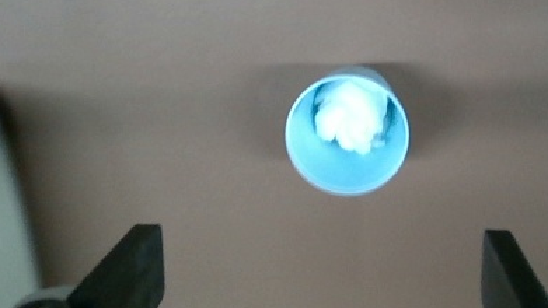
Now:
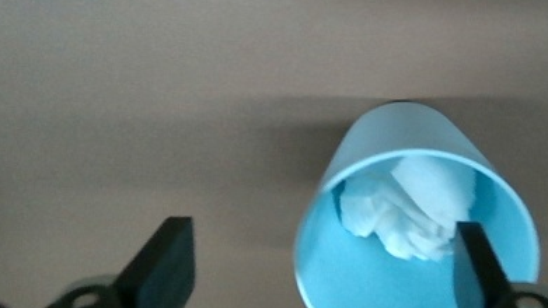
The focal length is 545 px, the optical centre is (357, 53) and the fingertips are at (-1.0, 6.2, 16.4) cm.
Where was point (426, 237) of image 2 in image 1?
[360, 135]
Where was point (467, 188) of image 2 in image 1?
[381, 106]
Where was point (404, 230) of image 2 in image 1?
[349, 133]
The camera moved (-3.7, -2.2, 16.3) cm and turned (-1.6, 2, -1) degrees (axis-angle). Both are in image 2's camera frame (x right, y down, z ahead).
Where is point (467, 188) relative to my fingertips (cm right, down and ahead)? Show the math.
In image 1: (381, 106)
Lens distortion: small
With the camera's turn undone = (381, 106) rotated by (1.6, -2, 1) degrees = (361, 91)
Shift in x = 361 - 467 = -106 px
Pixels from centre = 361 - 357 = 4 px
Depth = (focal length · move right - pixels from centre · move ahead) / shift = (545 · (-3.7) - 4 · 16.3) / (-106) = (-2016.5 - 65.2) / (-106) = -2081.7 / (-106) = 19.6 cm
Right of the camera = (x - centre x) · depth / focal length = (467 - 357) · 19.6 / 545 = 4.0 cm
Down from the camera = (y - centre y) · depth / focal length = (188 - 53) · 19.6 / 545 = 4.9 cm
Offset = (right, down, depth) - fingertips = (4.0, 4.9, 19.6) - (-1.0, 6.2, 16.4) = (5.0, -1.3, 3.2) cm
Would closing now pinch that exact spot? no
